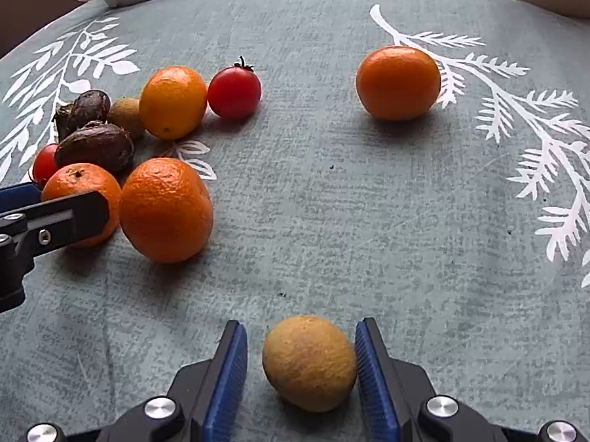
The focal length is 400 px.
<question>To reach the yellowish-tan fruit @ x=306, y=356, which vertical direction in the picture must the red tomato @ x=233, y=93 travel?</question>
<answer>down</answer>
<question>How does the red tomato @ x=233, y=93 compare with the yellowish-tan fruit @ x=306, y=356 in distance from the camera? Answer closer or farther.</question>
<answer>farther</answer>
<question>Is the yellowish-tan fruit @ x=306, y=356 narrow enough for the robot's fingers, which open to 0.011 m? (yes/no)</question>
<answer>no</answer>
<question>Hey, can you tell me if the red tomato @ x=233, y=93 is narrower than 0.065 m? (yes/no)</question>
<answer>yes</answer>
